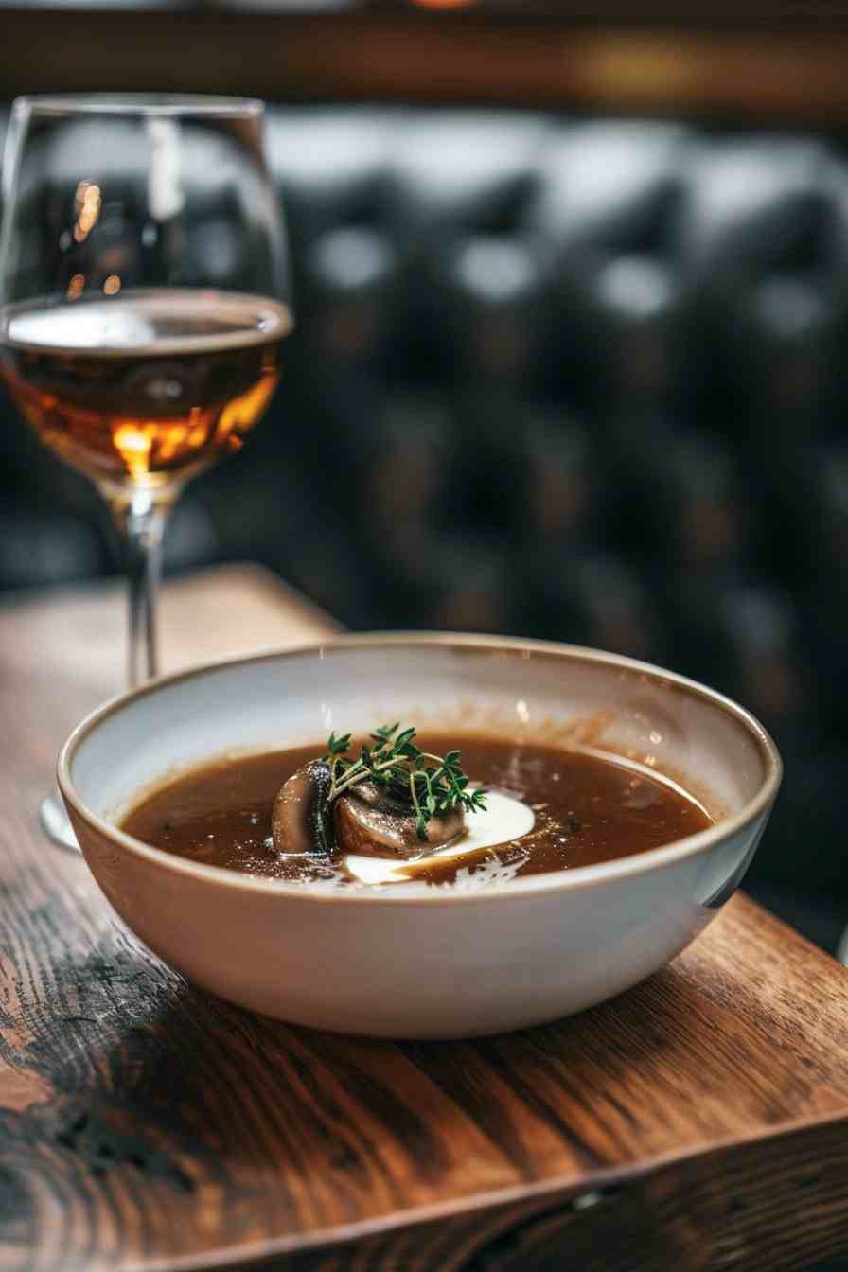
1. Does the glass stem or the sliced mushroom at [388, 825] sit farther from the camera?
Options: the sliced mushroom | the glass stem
the glass stem
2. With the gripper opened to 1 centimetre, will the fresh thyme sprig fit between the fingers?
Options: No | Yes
No
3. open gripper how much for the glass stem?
1.0 centimetres
